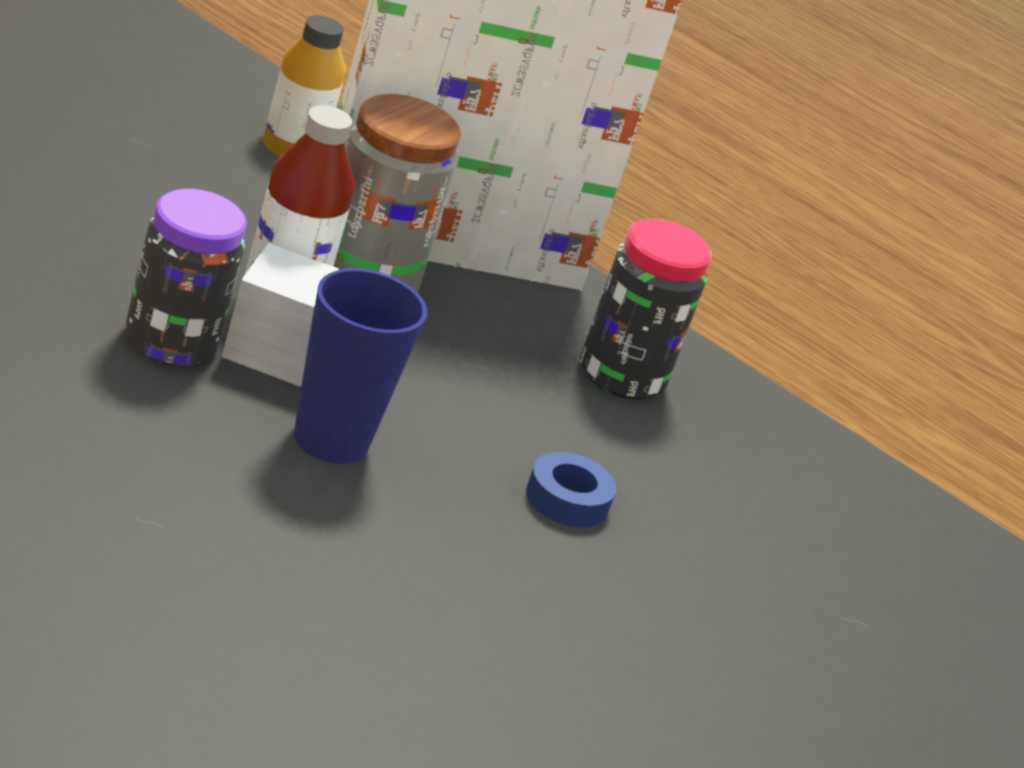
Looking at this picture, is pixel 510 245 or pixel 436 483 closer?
pixel 436 483

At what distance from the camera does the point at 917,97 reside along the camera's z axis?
4.495 m

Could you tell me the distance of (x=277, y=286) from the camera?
5.665 feet

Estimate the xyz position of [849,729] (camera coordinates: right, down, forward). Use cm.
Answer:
(21.1, 21.6, 160.8)

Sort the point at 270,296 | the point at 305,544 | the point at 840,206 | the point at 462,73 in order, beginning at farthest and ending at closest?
the point at 840,206
the point at 462,73
the point at 270,296
the point at 305,544

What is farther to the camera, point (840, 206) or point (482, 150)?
point (840, 206)

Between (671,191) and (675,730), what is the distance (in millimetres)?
2438

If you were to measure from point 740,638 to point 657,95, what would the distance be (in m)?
2.633

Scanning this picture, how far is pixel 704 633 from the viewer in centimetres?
164.8

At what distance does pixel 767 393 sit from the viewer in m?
1.918

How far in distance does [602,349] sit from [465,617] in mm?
314

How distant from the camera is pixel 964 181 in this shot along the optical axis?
4.263 metres

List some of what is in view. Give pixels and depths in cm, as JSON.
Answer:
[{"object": "bottle", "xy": [309, 191], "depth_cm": 174.7}]

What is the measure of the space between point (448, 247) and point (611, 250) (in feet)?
5.943

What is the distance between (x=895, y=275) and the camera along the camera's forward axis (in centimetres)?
391.5

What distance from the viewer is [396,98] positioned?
71.88 inches

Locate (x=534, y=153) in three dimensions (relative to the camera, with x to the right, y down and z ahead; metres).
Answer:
(0.017, -0.170, 1.894)

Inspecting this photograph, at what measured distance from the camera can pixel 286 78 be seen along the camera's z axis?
6.498 feet
